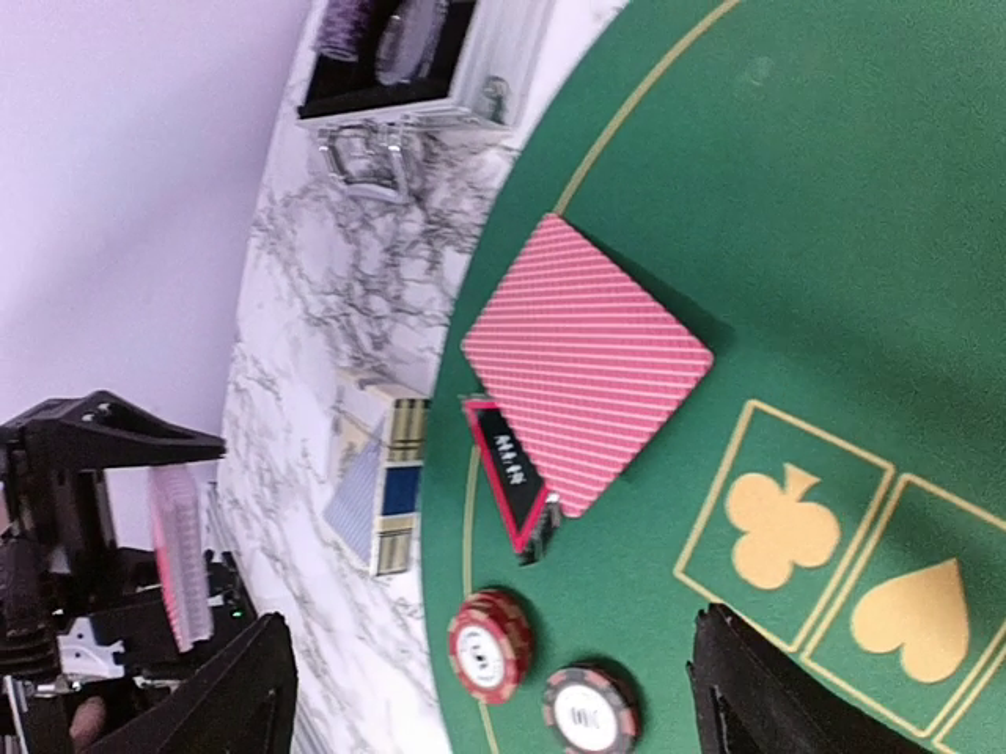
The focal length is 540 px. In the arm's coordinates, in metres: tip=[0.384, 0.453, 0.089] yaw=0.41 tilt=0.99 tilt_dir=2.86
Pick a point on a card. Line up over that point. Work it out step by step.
Card: at (794, 498)
Where the gripper would land: (689, 570)
Error right in the picture ~ 0.031 m
Error up in the picture ~ 0.022 m
Picture right, in the arm's axes = (cos(yaw), sin(yaw)) = (cos(0.41), sin(0.41)) = (0.917, 0.399)
Picture up, in the arm's axes = (-sin(yaw), cos(yaw)) = (-0.399, 0.917)
Move = error right * picture right + error up * picture up = 0.031 * (0.917, 0.399) + 0.022 * (-0.399, 0.917) = (0.020, 0.033) m
Target = tip + move = (0.384, 0.453) + (0.020, 0.033) = (0.404, 0.486) m
Length of the move = sqrt(0.020**2 + 0.033**2) = 0.039 m
Lined up before the move (within 0.02 m)? 0.039 >= 0.02, so no
